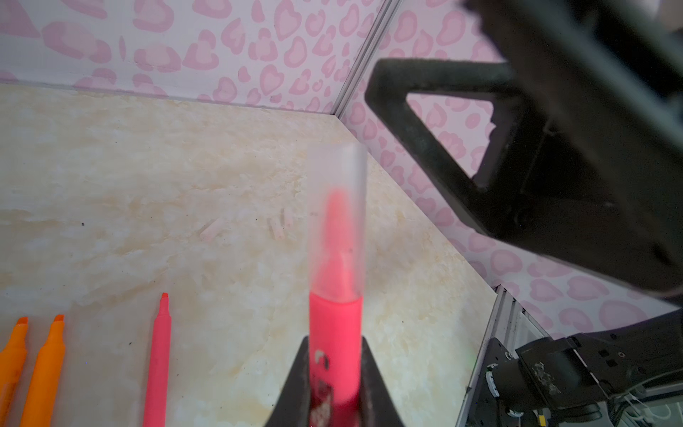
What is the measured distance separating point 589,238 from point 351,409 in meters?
0.09

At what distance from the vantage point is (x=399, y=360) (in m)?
0.36

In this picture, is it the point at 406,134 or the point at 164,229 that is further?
the point at 164,229

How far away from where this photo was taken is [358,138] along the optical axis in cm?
86.5

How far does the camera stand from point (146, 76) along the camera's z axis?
0.46m

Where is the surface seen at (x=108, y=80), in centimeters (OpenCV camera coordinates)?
(-40.0, -22.1, 42.7)

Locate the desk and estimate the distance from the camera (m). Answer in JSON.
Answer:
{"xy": [148, 166], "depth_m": 0.359}

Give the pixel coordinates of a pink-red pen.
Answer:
(335, 314)

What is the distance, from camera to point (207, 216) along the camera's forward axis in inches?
13.95

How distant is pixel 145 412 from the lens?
0.20m

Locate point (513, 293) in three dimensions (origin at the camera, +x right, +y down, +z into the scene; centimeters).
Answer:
(49.4, 20.3, 65.1)

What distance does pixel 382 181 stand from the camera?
70.5 centimetres

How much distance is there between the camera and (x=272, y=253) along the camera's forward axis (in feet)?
1.21

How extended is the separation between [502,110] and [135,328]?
0.34m

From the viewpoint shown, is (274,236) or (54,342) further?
(274,236)

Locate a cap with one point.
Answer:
[338,200]

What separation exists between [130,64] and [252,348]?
506mm

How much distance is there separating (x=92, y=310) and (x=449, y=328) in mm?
519

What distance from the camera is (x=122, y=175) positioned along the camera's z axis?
0.33 meters

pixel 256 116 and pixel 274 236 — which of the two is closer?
pixel 274 236
